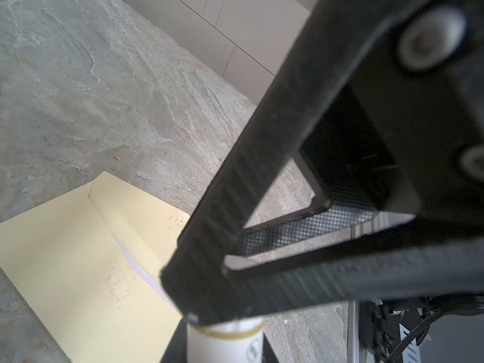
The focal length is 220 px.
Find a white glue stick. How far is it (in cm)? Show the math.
Location: (224, 347)
Endpoints: (187, 352), (262, 352)
Size in the image = 262 - 187 = 75 px
Actual size ≈ 2.3 cm
Depth = focal length × actual size / size in the image = 220 × 2.3 / 75 = 6.7 cm
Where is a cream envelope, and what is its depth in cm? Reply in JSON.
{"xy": [110, 320], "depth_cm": 20.8}
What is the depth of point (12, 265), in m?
0.197
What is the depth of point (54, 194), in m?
0.245
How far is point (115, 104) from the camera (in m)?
0.341
